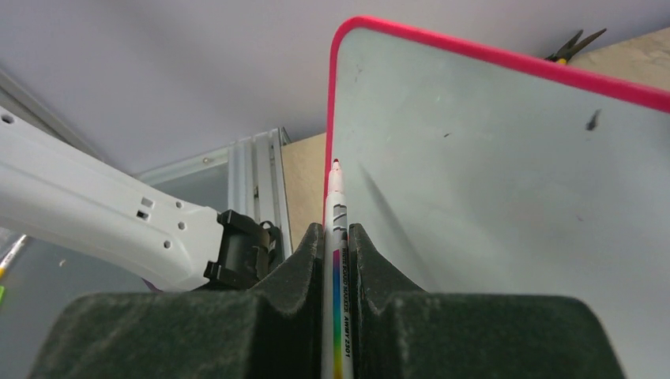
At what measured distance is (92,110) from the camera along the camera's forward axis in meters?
0.494

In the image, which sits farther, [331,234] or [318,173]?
[318,173]

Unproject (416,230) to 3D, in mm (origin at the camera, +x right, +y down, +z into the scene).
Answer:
(47, 22, 215)

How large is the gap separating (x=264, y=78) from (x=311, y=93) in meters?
0.077

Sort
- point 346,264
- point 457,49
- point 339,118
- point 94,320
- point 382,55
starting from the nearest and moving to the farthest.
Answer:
point 94,320 → point 346,264 → point 457,49 → point 382,55 → point 339,118

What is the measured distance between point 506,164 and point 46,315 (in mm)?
608

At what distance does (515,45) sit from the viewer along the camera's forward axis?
1.746 ft

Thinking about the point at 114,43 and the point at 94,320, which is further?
the point at 114,43

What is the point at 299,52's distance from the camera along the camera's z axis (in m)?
0.482

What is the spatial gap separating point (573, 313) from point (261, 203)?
1.615 feet

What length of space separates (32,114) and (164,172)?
0.187 metres

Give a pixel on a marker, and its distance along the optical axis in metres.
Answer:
(335, 201), 0.158 metres

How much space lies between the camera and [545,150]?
141 millimetres

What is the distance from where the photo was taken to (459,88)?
6.30 inches

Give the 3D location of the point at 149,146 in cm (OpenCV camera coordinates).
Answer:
(-31.9, -7.9, 56.6)

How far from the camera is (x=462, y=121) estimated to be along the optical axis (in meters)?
0.165

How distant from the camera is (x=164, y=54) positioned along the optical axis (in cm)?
45.1

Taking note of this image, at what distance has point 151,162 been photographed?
0.593 metres
